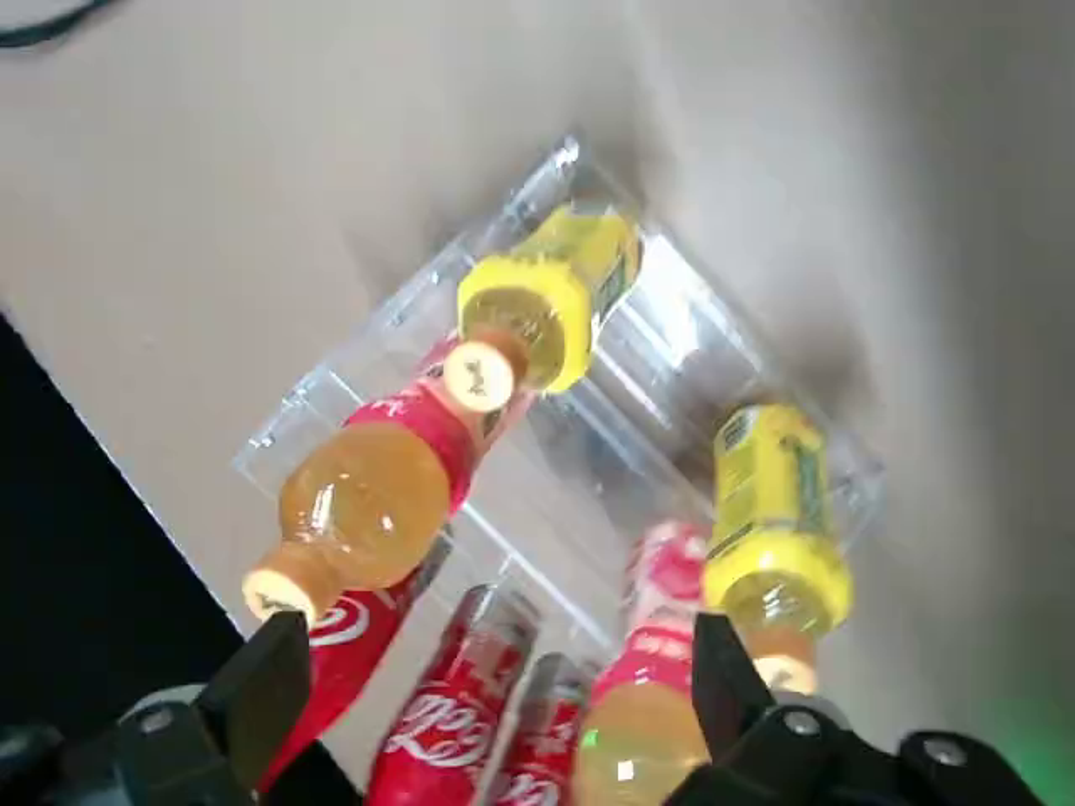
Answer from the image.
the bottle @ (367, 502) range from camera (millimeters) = 254
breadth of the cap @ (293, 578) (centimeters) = 3
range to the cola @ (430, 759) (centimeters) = 30
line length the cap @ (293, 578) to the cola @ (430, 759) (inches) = 5
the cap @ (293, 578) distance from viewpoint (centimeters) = 22
